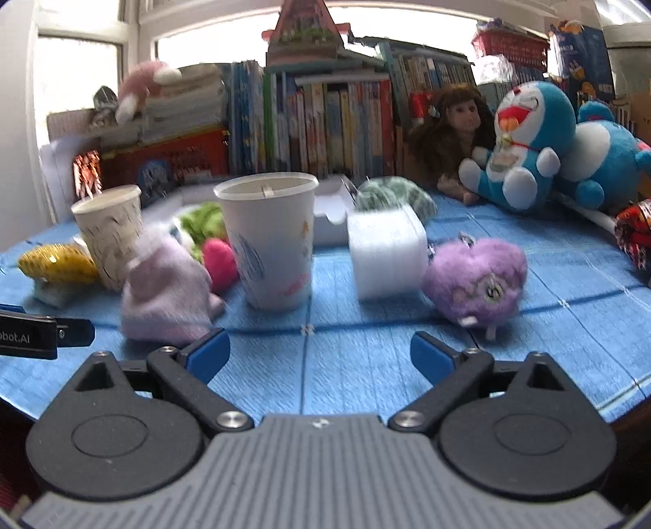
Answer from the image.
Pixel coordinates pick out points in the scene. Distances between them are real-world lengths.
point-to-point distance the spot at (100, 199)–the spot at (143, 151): 41.5 cm
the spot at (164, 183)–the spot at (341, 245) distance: 50.4 cm
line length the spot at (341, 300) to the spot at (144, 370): 17.0 cm
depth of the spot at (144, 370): 7.6 cm
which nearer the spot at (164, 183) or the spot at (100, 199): the spot at (100, 199)
